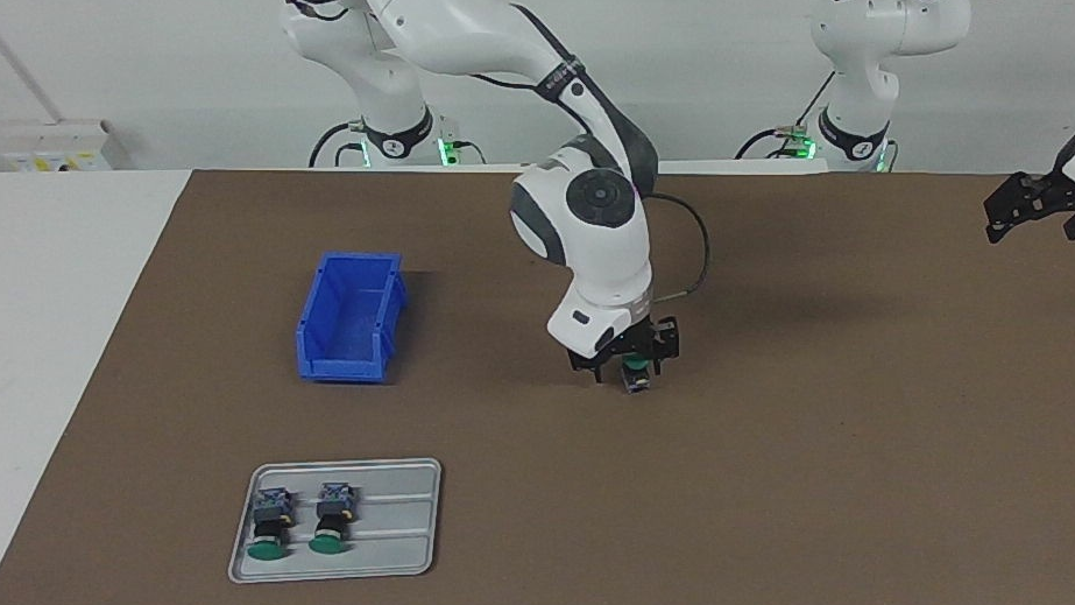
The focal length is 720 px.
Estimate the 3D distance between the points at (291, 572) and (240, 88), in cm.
141.6
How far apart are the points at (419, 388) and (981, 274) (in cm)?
86.9
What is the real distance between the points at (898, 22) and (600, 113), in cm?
59.6
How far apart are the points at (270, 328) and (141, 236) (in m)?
0.304
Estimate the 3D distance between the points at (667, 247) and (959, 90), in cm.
121.8
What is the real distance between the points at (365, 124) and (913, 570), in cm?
111.9
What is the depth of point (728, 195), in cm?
121.8
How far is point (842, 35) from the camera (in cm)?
112.0
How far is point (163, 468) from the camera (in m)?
0.916
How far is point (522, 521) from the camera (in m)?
0.884
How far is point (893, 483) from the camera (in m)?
0.920
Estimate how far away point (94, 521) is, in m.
0.872
